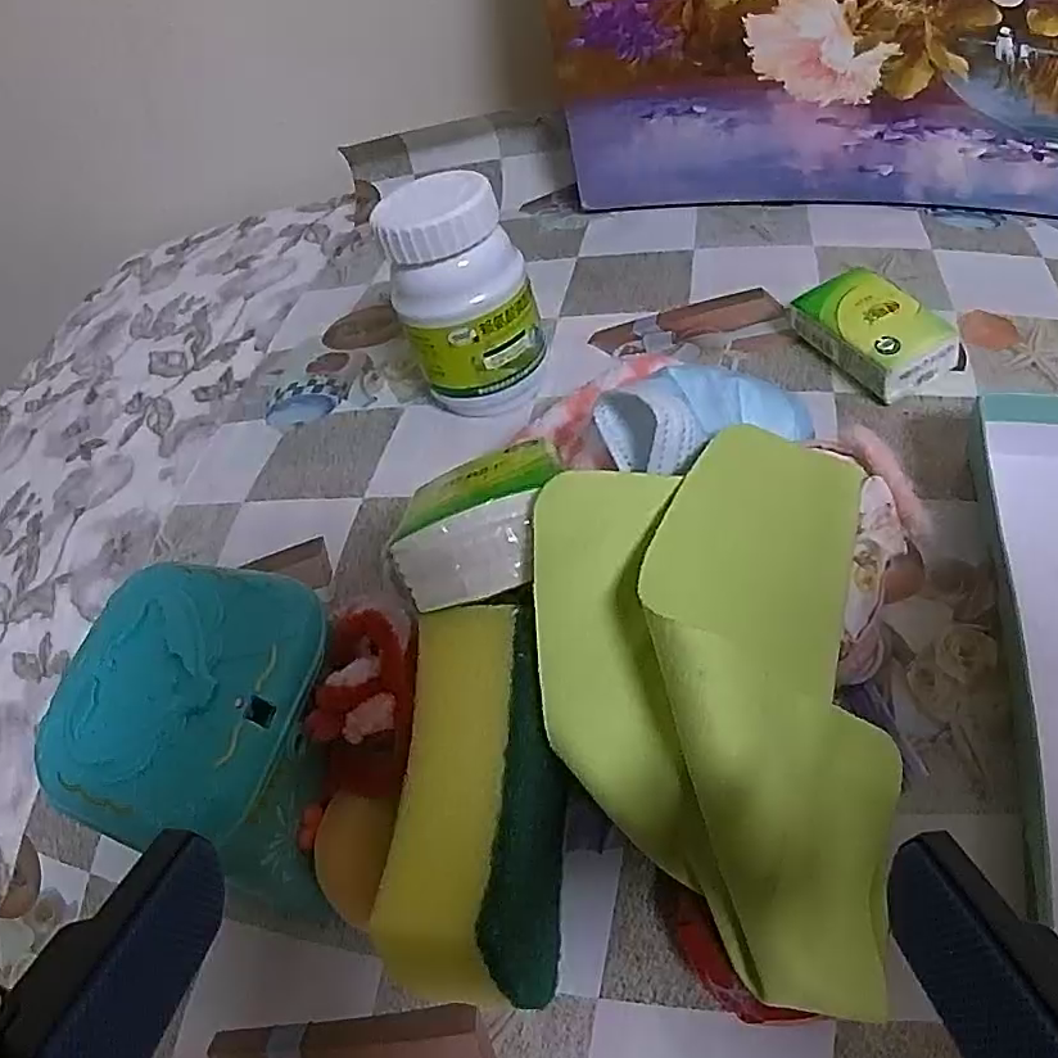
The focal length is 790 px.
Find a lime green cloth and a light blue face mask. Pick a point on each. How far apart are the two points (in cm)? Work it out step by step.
Lime green cloth: at (692, 606), depth ≈ 17.3 cm
Light blue face mask: at (656, 421), depth ≈ 20.6 cm
Offset across the image ≈ 5.0 cm
Depth offset = 20.6 − 17.3 = 3.3 cm
Straight-line distance = √(offset across the image² + depth offset²) = √(5.0² + 3.3²) = 6.0 cm
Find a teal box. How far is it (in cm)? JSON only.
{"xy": [171, 723], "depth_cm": 17.7}
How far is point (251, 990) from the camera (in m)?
0.221
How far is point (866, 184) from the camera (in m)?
0.388
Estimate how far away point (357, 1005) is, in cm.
21.3
